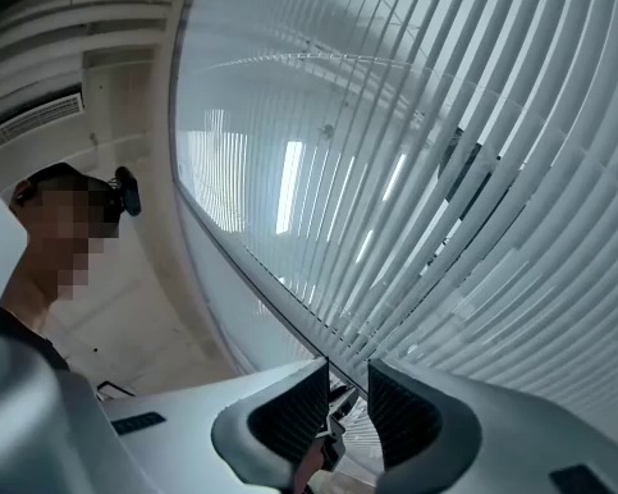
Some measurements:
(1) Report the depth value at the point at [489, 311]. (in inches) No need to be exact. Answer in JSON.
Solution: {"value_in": 6}
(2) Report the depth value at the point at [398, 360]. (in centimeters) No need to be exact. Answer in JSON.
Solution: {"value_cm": 27}
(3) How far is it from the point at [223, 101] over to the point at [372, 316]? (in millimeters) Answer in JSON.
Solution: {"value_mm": 555}
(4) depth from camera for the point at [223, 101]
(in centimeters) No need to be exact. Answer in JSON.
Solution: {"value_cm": 39}
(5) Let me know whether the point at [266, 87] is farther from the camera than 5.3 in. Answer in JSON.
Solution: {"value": true}
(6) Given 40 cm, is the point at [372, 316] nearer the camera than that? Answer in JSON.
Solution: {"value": true}
